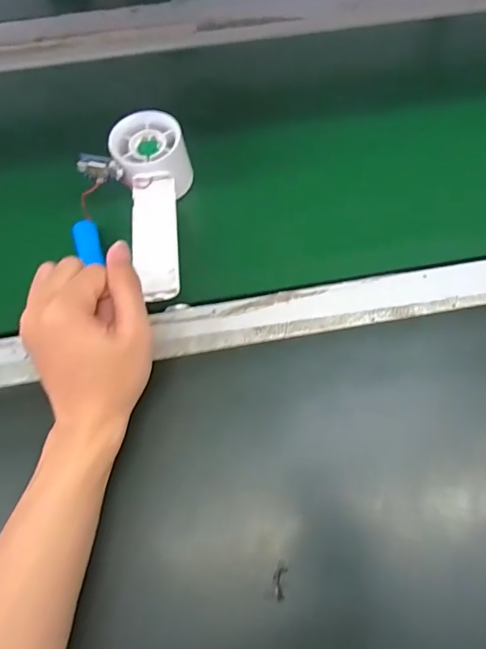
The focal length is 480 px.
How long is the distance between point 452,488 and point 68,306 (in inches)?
16.04

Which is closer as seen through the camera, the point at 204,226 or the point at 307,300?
the point at 307,300

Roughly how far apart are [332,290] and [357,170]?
0.202 m

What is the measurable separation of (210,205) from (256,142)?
0.092 m

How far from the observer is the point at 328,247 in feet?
1.680

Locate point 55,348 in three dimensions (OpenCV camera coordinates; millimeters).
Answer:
(-112, 13, 310)

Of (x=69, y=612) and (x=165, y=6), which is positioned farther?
(x=165, y=6)

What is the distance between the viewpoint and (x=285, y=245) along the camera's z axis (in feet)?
1.656

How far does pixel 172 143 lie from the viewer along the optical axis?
1.290 feet

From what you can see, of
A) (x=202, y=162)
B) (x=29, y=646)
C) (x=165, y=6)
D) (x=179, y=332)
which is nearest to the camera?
(x=29, y=646)

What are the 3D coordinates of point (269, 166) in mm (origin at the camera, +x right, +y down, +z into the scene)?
(29, -169, 491)

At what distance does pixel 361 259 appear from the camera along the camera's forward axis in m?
0.513

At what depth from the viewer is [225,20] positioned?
51.0cm

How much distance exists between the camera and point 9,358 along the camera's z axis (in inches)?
15.19

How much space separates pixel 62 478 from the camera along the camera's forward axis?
1.008 feet

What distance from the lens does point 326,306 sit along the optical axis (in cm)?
36.9

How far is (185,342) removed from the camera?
1.213 feet

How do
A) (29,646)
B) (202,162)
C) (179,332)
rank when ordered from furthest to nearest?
(202,162)
(179,332)
(29,646)

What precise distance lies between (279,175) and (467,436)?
336 mm

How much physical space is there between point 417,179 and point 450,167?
0.037 metres

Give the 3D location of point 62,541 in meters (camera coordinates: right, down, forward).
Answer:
(-0.100, 0.122, 0.299)

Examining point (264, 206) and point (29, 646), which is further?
point (264, 206)

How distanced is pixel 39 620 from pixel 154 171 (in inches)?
12.06
